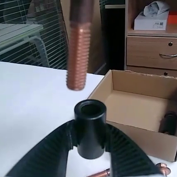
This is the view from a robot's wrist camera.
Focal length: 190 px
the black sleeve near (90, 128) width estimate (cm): 2
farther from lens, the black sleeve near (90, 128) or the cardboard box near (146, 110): cardboard box
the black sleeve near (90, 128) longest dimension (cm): 4
